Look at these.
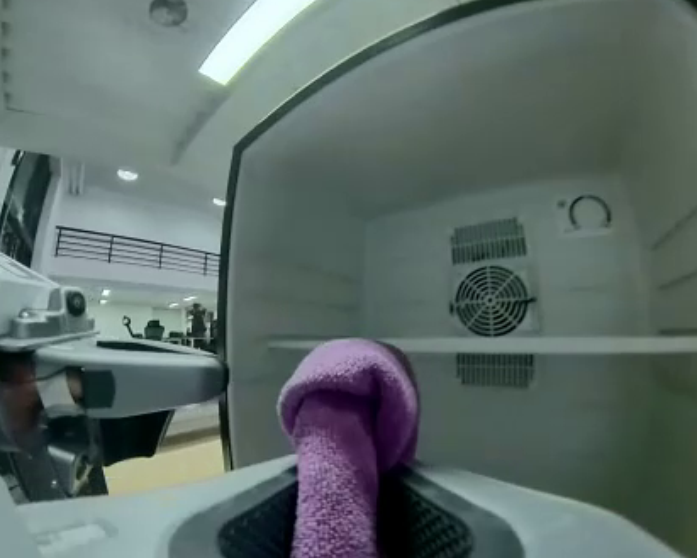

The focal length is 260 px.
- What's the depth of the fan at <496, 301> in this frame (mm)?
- I'd say 264 millimeters.
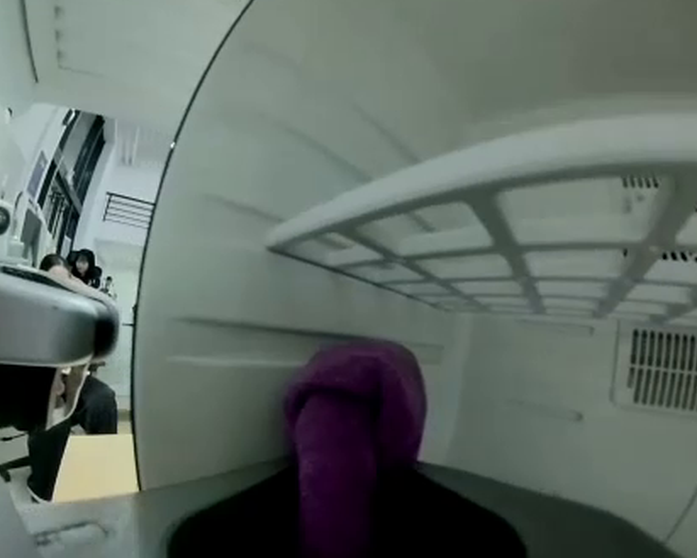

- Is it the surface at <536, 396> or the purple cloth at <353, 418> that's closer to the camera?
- The purple cloth at <353, 418> sits closer.
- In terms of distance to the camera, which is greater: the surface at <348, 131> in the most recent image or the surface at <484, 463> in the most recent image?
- I think the surface at <484, 463> in the most recent image.
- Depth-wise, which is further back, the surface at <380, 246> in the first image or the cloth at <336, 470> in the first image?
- The more distant is the surface at <380, 246> in the first image.
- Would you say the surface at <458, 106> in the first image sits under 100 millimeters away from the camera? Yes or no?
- No
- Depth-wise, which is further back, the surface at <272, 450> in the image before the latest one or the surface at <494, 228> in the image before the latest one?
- It's the surface at <494, 228> in the image before the latest one.
